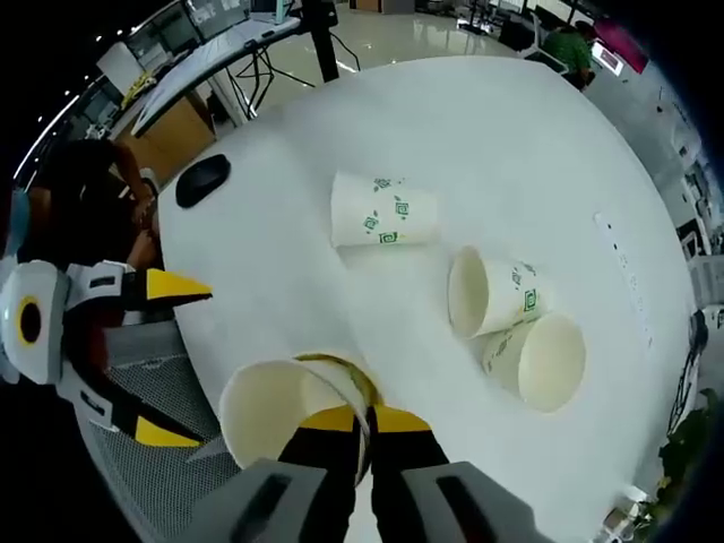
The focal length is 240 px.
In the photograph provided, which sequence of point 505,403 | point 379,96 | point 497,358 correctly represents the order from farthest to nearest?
point 379,96 → point 505,403 → point 497,358

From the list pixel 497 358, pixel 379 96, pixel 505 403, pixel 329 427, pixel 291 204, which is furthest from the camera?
pixel 379 96

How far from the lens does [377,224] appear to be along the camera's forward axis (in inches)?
7.06

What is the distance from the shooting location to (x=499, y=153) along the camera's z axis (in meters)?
0.248

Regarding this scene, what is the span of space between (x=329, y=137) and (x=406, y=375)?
11.76 inches

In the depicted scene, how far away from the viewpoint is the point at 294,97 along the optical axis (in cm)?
29.8

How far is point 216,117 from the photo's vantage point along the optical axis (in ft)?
4.128

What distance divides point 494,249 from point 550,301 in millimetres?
85

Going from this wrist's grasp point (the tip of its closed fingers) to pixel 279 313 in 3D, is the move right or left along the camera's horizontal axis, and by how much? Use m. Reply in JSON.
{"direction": "left", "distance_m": 0.093}

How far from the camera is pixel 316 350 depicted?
21.6 centimetres

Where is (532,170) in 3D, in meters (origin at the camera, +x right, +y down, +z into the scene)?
(0.239, -0.167, 0.241)

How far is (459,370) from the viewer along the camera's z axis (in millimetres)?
204

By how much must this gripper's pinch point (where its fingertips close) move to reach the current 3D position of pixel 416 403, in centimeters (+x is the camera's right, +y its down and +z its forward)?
(4.0, 5.2, 7.3)

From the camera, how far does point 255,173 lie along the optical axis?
0.867ft

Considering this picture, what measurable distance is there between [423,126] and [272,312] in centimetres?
30.5

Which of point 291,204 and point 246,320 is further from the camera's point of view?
point 291,204

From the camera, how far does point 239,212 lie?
0.253 metres

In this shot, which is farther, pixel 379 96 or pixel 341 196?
pixel 379 96

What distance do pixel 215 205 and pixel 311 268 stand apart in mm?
175

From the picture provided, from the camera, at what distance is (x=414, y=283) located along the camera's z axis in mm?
222

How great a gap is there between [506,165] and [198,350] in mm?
450

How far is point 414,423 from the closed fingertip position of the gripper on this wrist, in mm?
40

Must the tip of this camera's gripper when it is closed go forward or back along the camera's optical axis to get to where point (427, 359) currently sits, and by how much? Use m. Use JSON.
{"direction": "forward", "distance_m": 0.081}

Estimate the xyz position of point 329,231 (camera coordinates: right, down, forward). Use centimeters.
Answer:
(-3.4, -5.9, 23.8)

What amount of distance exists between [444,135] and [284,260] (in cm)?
26.1

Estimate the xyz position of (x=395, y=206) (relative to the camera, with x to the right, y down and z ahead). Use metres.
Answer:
(0.025, -0.064, 0.175)
